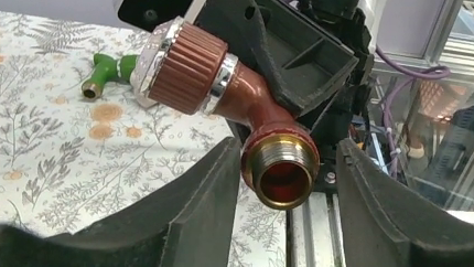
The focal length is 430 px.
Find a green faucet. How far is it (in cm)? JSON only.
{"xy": [109, 70], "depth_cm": 61.9}
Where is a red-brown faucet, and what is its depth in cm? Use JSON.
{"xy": [190, 74], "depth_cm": 18.3}
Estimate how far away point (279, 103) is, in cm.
18.3
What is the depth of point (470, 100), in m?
0.78
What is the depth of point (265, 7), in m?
0.25
